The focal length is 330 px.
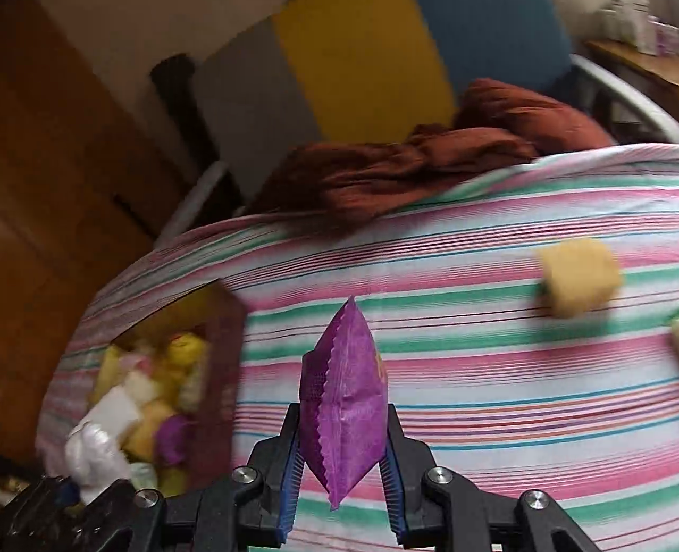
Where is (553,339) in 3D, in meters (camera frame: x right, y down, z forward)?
(0.165, 0.042, 0.209)

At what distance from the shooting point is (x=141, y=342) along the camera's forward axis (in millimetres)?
422

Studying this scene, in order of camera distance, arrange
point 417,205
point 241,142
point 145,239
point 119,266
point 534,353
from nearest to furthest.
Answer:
point 534,353 < point 417,205 < point 241,142 < point 119,266 < point 145,239

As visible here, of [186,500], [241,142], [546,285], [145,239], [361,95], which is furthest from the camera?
[145,239]

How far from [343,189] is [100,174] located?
126.0 centimetres

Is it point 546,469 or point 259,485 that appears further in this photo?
point 546,469

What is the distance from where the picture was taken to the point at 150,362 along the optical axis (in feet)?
1.315

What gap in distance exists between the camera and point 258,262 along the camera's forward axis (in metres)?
0.438

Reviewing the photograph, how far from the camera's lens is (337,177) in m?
0.376

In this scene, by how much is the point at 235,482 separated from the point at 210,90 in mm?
1153

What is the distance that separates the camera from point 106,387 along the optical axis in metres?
0.389

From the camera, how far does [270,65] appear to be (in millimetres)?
811

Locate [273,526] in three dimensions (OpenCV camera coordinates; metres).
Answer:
(-0.015, 0.055, 0.056)

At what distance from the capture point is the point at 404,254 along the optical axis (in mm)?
330

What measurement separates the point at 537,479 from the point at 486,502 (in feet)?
0.470

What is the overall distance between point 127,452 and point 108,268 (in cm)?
106.3

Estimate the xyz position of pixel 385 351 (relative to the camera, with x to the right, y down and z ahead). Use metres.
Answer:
(0.038, 0.062, 0.265)

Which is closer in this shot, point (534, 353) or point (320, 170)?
point (534, 353)

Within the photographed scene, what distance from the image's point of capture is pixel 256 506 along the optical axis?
0.203 feet

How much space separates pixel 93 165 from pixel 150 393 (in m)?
1.211

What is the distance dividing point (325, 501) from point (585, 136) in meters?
0.625

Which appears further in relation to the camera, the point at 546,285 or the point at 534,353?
the point at 546,285

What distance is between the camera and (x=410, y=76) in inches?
29.00
